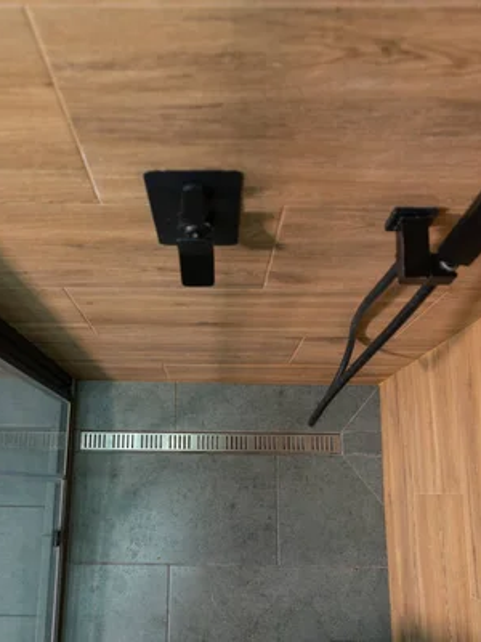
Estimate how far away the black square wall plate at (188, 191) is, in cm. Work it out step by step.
Edges: (147, 199), (242, 199)
True size ≈ 13.8 cm
Size in the image = 242 - 147 = 95 px
Focal length ≈ 640 px
Depth = focal length * true size / size in the image = 640 * 13.8 / 95 = 93.0 cm
